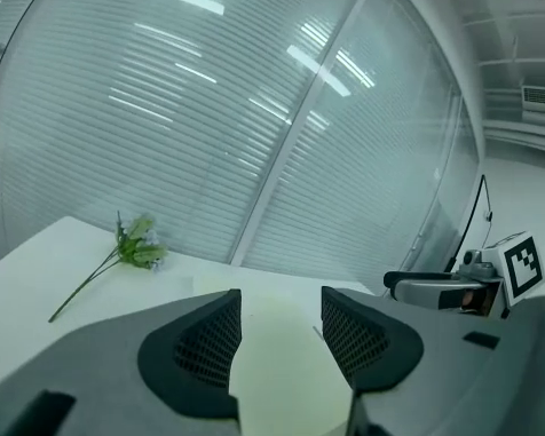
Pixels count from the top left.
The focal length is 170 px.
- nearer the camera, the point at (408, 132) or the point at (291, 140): point at (291, 140)
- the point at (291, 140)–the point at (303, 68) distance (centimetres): 24.1
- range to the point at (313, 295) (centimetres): 55.9
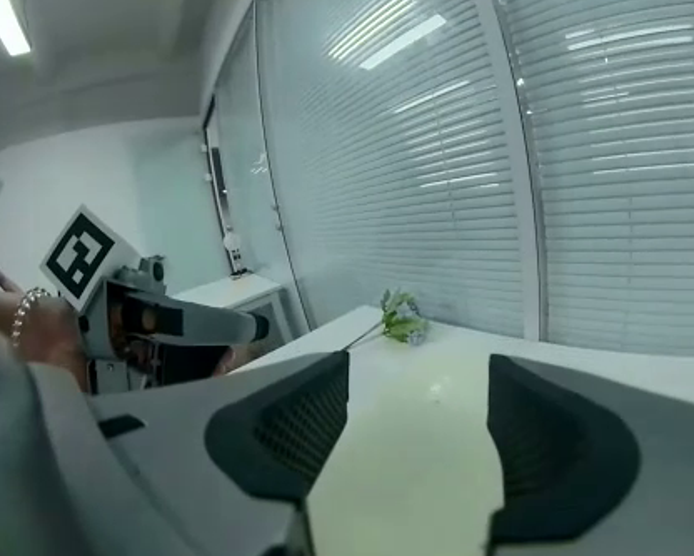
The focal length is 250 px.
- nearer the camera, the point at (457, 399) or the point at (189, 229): point at (457, 399)
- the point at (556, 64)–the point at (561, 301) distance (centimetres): 41.7
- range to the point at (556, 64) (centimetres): 21.3
